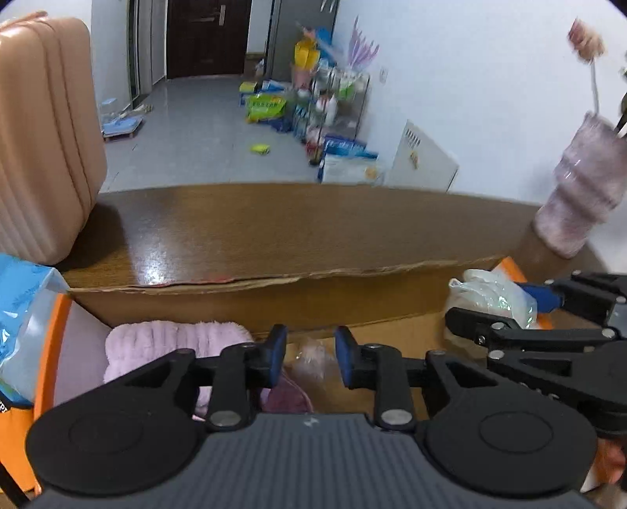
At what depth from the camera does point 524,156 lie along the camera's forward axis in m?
0.633

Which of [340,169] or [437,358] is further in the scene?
[340,169]

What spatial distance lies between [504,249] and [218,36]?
14.112 ft

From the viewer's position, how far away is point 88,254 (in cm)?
23.1

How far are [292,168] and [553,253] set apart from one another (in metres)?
1.646

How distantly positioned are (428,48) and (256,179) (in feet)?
3.912

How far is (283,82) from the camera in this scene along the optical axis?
226.1 cm

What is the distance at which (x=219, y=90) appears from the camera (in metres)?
2.877

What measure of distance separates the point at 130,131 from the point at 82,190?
2.291 m

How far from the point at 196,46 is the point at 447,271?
440.4 centimetres

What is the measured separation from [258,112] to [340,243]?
7.589ft

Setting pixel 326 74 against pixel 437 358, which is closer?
pixel 437 358

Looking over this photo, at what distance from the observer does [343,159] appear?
140.5 centimetres

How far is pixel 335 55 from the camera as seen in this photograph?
63.89 inches

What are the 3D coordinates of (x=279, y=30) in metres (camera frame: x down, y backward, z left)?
(-1.967, -1.904, 0.285)

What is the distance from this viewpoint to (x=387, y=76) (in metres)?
1.289

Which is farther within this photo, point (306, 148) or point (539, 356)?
point (306, 148)

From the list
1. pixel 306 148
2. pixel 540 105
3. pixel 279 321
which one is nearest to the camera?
pixel 279 321

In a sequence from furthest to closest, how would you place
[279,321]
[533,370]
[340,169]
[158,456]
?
[340,169] > [279,321] > [533,370] > [158,456]

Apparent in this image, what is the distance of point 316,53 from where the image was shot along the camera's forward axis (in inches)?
70.68

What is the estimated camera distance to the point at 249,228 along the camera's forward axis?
0.288 metres

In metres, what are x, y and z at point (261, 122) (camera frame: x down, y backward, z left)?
(-1.187, -2.268, 0.438)

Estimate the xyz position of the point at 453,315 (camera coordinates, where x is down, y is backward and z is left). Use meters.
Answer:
(0.032, -0.160, -0.084)
